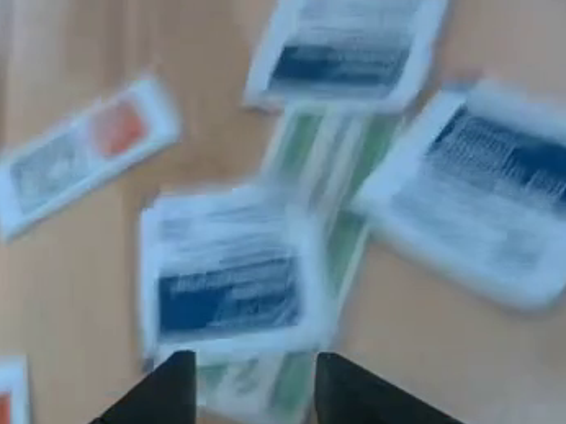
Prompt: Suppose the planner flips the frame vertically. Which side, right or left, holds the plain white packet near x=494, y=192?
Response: Right

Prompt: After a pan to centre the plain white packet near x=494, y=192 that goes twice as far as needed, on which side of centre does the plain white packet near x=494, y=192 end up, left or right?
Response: Left

